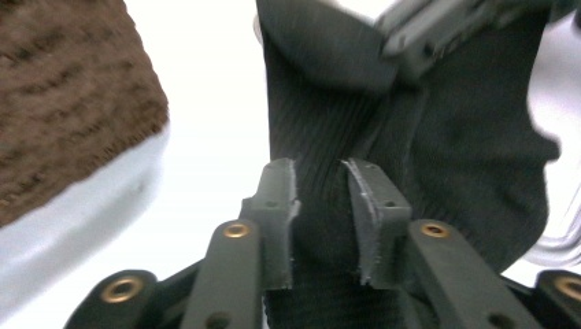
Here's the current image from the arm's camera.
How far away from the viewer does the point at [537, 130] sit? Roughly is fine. Looks like 13 centimetres.
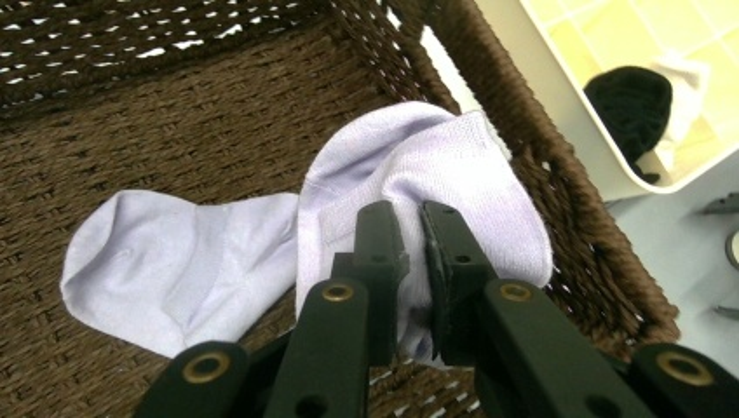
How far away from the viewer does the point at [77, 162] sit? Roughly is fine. Looks like 22 centimetres.
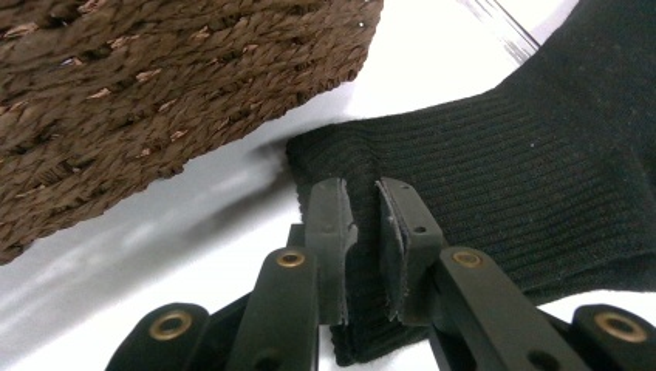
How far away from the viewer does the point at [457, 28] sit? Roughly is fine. Looks like 16 centimetres.
